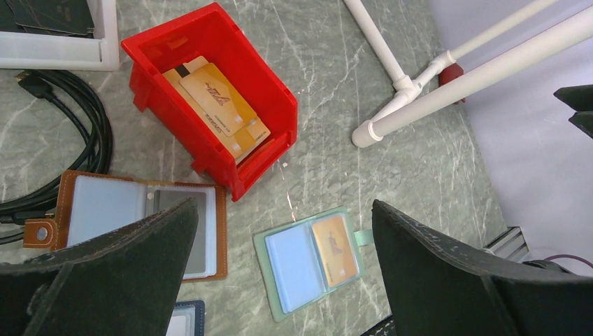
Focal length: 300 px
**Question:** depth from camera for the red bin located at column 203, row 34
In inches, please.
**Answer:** 13.4

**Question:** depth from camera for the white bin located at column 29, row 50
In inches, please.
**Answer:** 10.0

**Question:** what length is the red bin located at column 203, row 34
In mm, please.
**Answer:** 184

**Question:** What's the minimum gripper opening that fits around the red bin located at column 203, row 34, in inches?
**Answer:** 5.0

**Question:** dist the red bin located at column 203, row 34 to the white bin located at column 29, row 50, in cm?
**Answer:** 15.8

